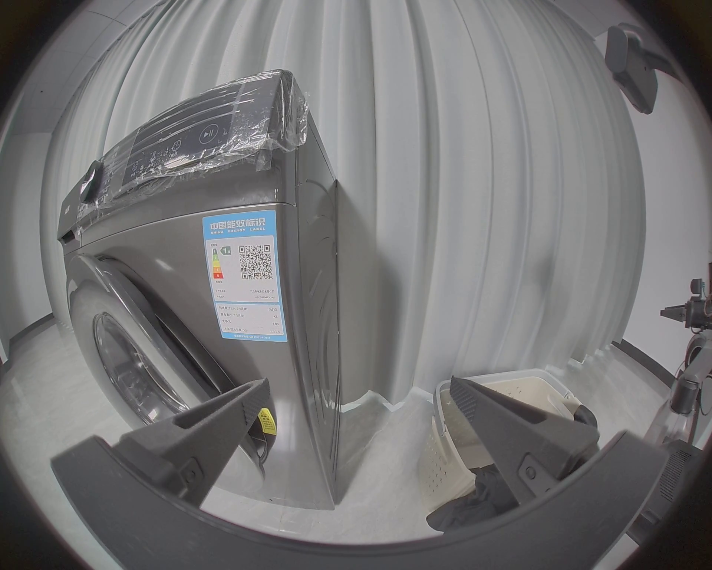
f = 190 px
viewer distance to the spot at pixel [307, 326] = 7.6 inches
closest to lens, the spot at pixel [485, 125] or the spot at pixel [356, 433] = The spot at pixel [485, 125]
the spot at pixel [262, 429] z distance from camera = 7.8 inches
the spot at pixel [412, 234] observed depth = 21.0 inches
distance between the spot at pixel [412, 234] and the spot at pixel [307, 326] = 17.5 inches
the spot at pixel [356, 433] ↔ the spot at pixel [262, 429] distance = 22.2 inches
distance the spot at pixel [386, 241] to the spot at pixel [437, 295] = 10.8 inches
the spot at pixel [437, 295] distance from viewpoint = 26.3 inches
